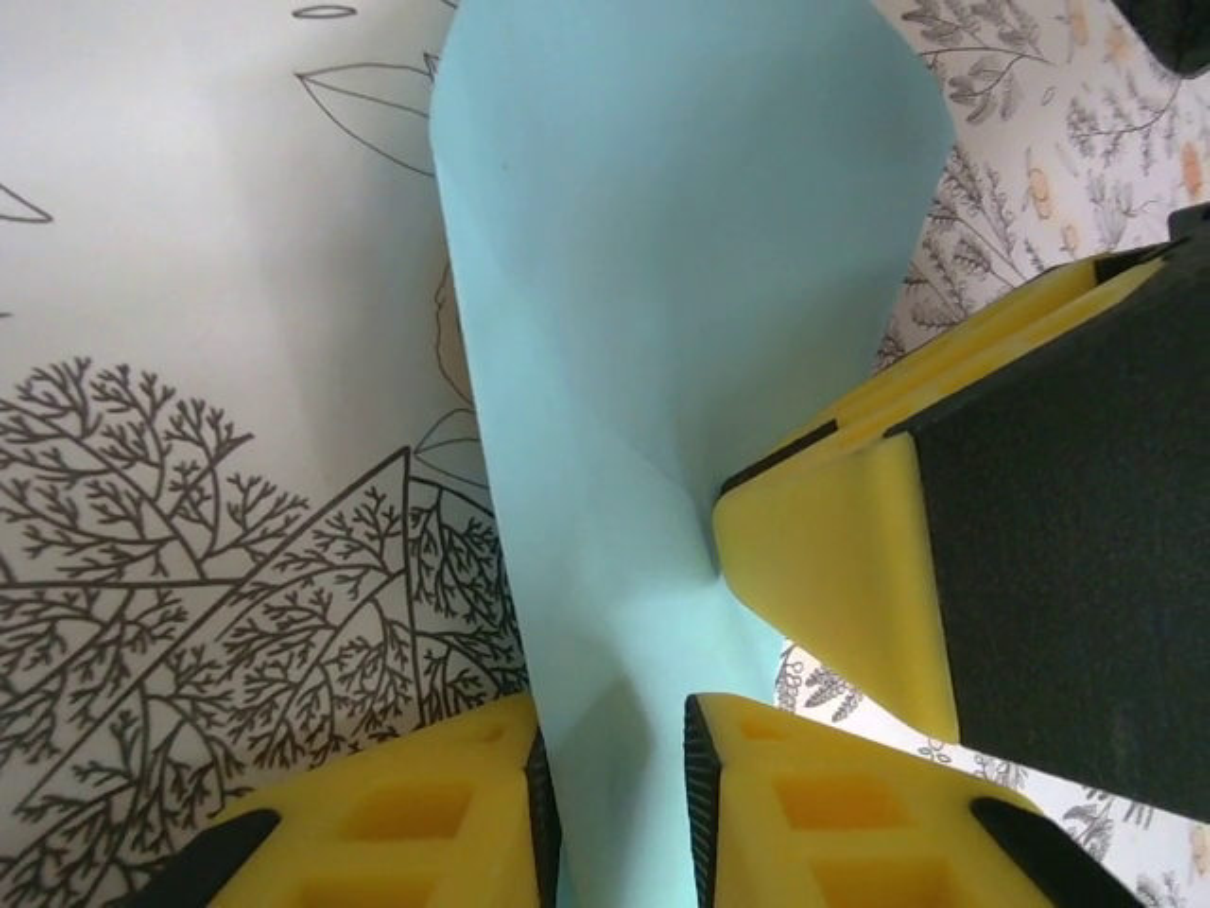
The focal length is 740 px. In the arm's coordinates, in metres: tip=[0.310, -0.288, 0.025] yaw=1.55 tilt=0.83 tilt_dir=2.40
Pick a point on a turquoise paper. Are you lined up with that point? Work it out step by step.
Turquoise paper: pixel (687, 184)
Where the gripper would land, going straight down: (607, 719)
Error right in the picture ~ 0.017 m
Error up in the picture ~ 0.080 m
Picture right, in the arm's axes = (cos(yaw), sin(yaw)) = (cos(1.55), sin(1.55)) = (0.021, 1.000)
Picture up, in the arm's axes = (-sin(yaw), cos(yaw)) = (-1.000, 0.021)
Move = error right * picture right + error up * picture up = 0.017 * (0.021, 1.000) + 0.080 * (-1.000, 0.021) = (-0.080, 0.019) m
Goal = tip + move = (0.310, -0.288) + (-0.080, 0.019) = (0.230, -0.269) m
Distance to move = sqrt((-0.080)**2 + 0.019**2) = 0.082 m
Lined up (within 0.02 m)? 0.082 >= 0.02, so no
